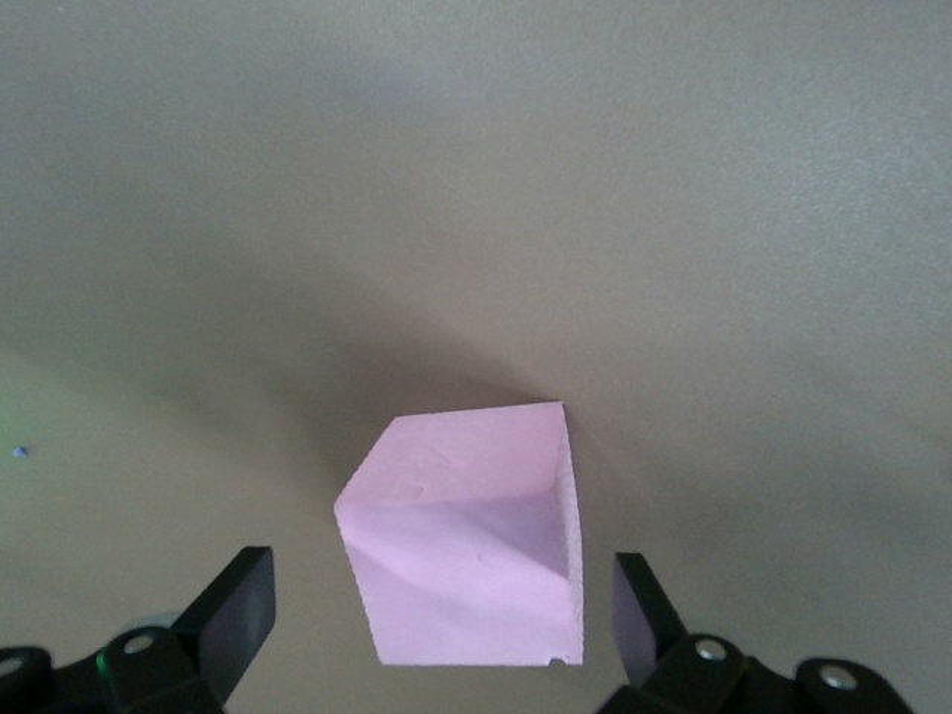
The light pink block lies at roughly 15.6 centimeters from the camera.
Measured sideways from the fingers, the position of the light pink block is 0.4 centimeters to the right.
In the wrist view, the vertical jog that puts the tool tip in line with the light pink block is 2.3 centimeters up.
